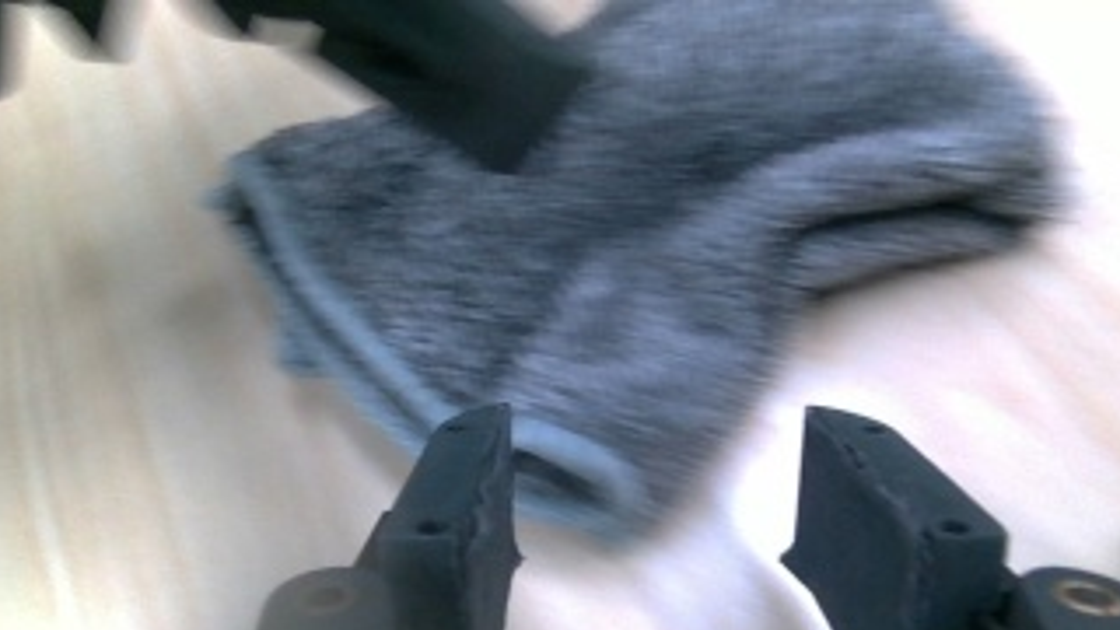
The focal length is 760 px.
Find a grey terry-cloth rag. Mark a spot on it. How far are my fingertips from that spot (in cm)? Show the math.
Where the fingertips would meet: at (650, 463), depth: about 11.2 cm
Grey terry-cloth rag: at (635, 218), depth: about 14.9 cm
Ahead = object depth - fingertip depth = 14.9 - 11.2 = 3.7 cm
Right of the fingertips: about 0.0 cm
Down from the fingertips: about -4.6 cm
Distance = sqrt(ahead^2 + right^2 + down^2) = sqrt(3.7^2 + 0.0^2 + (-4.6)^2) = 5.9 cm
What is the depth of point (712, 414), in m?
0.14
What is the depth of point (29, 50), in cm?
25.8
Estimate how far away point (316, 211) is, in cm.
15.7
